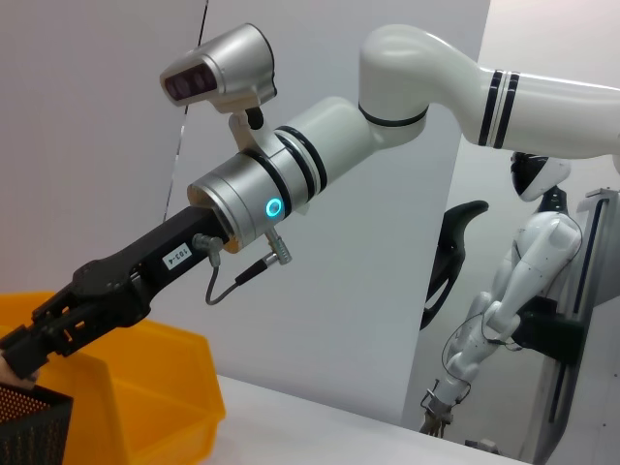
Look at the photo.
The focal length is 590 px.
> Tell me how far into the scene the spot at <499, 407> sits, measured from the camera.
247.2 centimeters.
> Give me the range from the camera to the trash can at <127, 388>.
53.6 centimeters.
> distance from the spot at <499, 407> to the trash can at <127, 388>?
224.2 centimeters.
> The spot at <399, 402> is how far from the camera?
81.5 centimeters.
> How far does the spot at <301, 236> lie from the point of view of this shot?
84.4 centimeters.
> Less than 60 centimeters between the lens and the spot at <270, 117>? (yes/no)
No.
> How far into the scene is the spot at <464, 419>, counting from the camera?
249.8 centimeters.
